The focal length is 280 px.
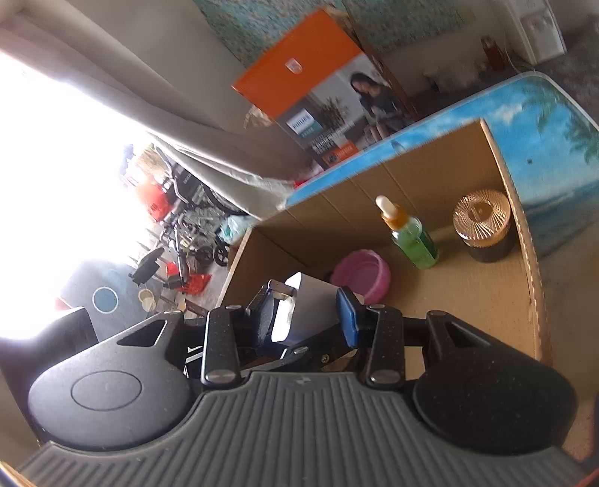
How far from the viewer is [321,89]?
0.906m

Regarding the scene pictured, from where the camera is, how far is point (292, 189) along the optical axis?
57.84 inches

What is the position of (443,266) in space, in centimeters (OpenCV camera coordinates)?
(14.6, 3.9, 26.5)

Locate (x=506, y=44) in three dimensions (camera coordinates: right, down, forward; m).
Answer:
(1.075, -0.982, 0.932)

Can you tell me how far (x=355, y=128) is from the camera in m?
1.010

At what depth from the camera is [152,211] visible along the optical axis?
1.862m

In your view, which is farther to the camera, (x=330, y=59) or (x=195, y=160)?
(x=195, y=160)

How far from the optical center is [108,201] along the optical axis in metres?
1.958

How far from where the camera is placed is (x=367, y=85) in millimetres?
870

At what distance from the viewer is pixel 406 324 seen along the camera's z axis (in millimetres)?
88

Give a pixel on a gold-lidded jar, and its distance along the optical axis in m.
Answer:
(483, 228), 0.206 m

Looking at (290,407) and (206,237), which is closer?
(290,407)

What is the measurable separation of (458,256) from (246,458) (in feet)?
0.919

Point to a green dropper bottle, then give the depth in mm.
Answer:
[411, 236], 249 mm

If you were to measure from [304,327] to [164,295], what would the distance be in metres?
2.452

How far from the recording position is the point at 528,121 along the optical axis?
10.35 inches

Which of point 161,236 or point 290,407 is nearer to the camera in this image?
point 290,407

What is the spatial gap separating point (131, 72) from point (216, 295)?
1453 mm

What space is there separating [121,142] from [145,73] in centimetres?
109.6
